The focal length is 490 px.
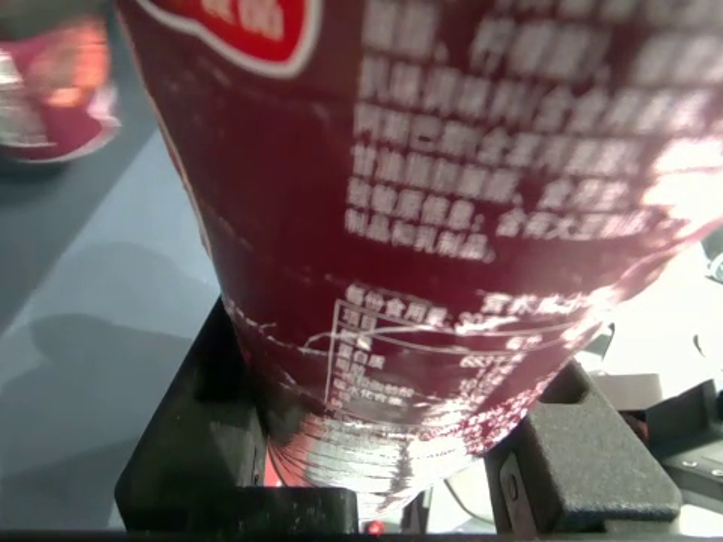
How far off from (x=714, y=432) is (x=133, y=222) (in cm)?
32.7

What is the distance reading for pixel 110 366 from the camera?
0.223 m

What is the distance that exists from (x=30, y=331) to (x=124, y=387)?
0.051m

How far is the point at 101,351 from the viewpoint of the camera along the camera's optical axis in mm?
226

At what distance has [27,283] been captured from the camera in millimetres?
231

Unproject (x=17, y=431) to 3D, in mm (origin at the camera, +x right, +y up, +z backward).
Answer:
(-142, -66, -192)

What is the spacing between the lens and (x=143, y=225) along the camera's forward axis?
276mm

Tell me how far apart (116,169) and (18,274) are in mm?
89

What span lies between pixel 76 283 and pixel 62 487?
0.099 metres

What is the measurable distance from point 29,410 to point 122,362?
4.2 centimetres

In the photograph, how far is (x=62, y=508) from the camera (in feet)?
0.610

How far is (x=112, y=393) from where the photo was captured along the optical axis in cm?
21.5

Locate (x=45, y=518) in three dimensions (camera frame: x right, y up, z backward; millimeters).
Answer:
(-124, -97, -183)

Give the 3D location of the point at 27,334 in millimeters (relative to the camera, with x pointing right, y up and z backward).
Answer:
(-154, -29, -216)

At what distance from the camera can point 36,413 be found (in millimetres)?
199

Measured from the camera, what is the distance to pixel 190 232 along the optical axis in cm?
28.4

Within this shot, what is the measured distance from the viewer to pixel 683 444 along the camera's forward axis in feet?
0.918

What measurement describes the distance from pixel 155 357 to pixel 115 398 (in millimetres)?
26
